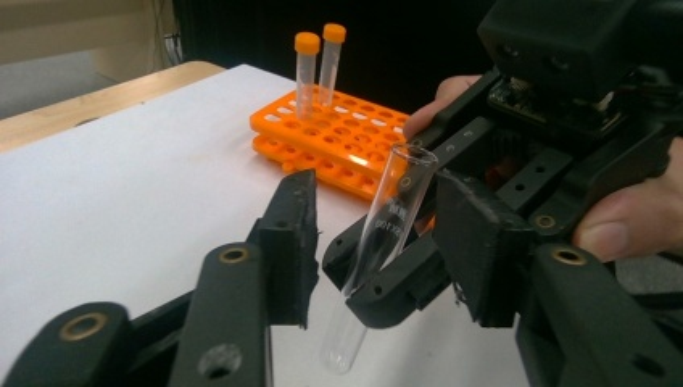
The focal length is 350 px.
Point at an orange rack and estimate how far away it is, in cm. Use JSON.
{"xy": [337, 142], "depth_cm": 33.7}
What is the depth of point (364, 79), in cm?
114.4
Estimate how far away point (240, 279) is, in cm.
6.5
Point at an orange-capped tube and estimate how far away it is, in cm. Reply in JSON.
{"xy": [306, 41], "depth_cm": 29.6}
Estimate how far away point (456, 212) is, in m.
0.088
